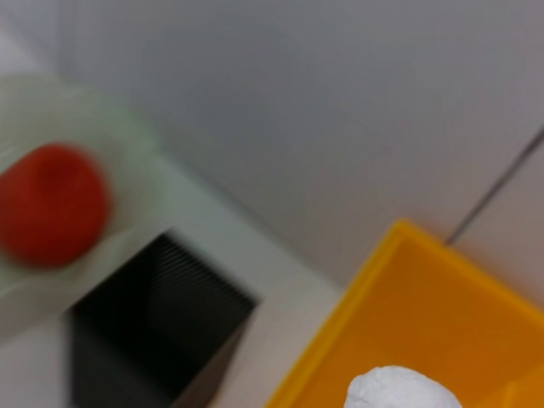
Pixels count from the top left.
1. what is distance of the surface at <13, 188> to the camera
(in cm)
36.4 cm
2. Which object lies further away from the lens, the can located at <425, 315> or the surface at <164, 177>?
the surface at <164, 177>
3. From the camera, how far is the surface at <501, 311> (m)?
0.354 m
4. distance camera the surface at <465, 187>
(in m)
0.329 m
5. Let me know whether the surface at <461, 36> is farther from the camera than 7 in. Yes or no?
yes
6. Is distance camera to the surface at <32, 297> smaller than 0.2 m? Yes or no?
no
